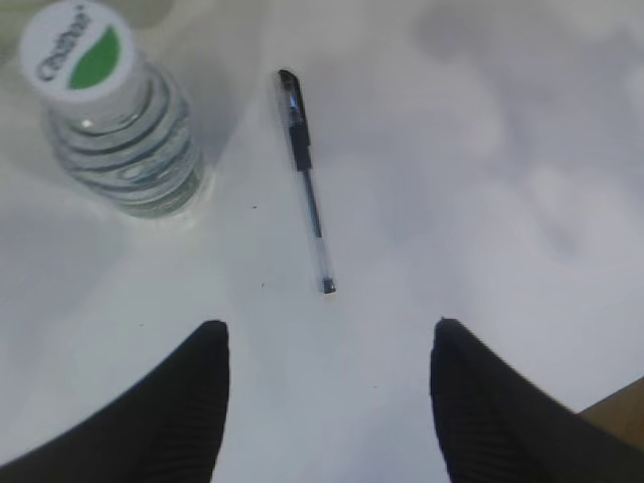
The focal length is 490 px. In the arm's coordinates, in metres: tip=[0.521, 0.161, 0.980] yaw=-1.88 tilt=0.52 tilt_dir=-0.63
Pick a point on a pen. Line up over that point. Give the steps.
Pen: at (298, 128)
Where the gripper would land: (269, 310)
Error right in the image ≈ 0.015 m
Error up in the image ≈ 0.123 m
Image right, in the arm's axes = (cos(yaw), sin(yaw)) = (cos(-1.88), sin(-1.88)) = (-0.304, -0.953)
Image up, in the arm's axes = (-sin(yaw), cos(yaw)) = (0.953, -0.304)
Move = error right × image right + error up × image up = 0.015 × (-0.304, -0.953) + 0.123 × (0.953, -0.304) = (0.113, -0.052) m
Goal = tip + move = (0.521, 0.161) + (0.113, -0.052) = (0.634, 0.109) m
Length of the move = √(0.113² + (-0.052)²) = 0.124 m
Lined up before moving (within 0.02 m)? 0.124 ≥ 0.02, so no
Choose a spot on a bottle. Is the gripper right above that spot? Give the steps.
Bottle: at (119, 130)
Where the gripper would land: (269, 310)
Error right in the image ≈ -0.064 m
Error up in the image ≈ 0.070 m
Image right, in the arm's axes = (cos(yaw), sin(yaw)) = (cos(-1.88), sin(-1.88)) = (-0.304, -0.953)
Image up, in the arm's axes = (-sin(yaw), cos(yaw)) = (0.953, -0.304)
Move = error right × image right + error up × image up = -0.064 × (-0.304, -0.953) + 0.070 × (0.953, -0.304) = (0.086, 0.040) m
Goal = tip + move = (0.521, 0.161) + (0.086, 0.040) = (0.607, 0.201) m
Length of the move = √(0.086² + 0.040²) = 0.095 m
Lined up (within 0.02 m)? 0.095 ≥ 0.02, so no
